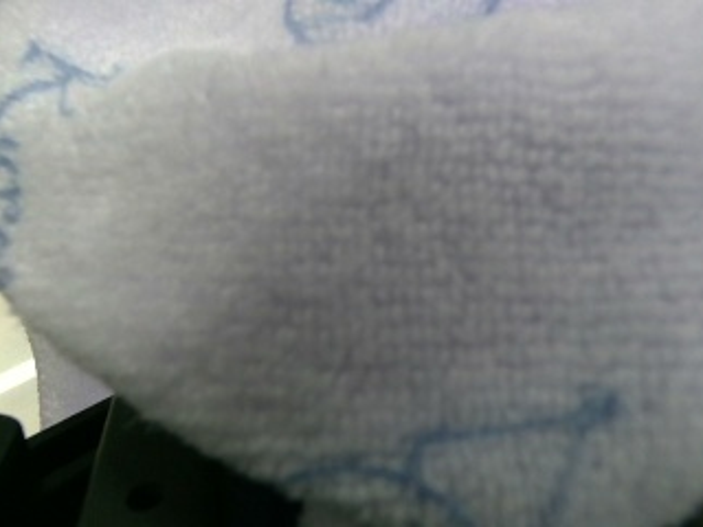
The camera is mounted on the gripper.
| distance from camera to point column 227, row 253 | 6.1 centimetres |
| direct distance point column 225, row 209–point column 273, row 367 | 2.1 centimetres |
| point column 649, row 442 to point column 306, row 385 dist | 4.2 centimetres |
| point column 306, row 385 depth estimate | 6.0 centimetres |
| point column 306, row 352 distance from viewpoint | 6.0 centimetres |
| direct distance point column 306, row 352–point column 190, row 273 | 1.9 centimetres |
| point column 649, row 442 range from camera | 5.9 centimetres |
